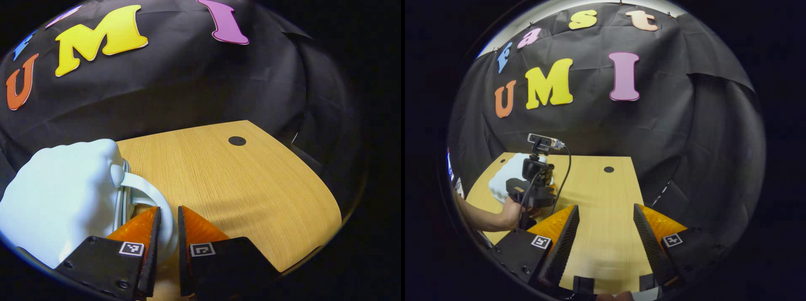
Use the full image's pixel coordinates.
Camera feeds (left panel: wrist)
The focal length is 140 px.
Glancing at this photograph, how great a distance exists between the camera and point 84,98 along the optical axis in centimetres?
31.6

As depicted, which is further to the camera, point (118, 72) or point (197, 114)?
point (197, 114)

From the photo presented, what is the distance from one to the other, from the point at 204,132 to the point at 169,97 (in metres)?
0.192

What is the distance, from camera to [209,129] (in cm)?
51.4

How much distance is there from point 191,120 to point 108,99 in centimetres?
33.5

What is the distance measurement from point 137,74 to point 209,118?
33.0 centimetres

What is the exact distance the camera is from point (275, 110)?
572mm

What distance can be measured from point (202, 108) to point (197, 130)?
0.095m

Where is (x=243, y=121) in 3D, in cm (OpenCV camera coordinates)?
(19.5, -14.6, 57.0)

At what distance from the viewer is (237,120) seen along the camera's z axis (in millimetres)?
570

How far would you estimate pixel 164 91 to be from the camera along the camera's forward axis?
410 mm

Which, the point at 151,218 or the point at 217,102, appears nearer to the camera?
the point at 151,218

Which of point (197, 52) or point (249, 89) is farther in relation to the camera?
point (249, 89)

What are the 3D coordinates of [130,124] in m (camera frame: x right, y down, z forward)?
(-0.260, -0.111, 0.445)

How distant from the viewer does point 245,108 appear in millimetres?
539

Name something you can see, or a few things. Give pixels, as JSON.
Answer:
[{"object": "wooden table", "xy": [242, 180]}, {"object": "white suitcase", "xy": [61, 196]}]

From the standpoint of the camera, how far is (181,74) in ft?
1.281

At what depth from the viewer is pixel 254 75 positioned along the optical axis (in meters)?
0.454
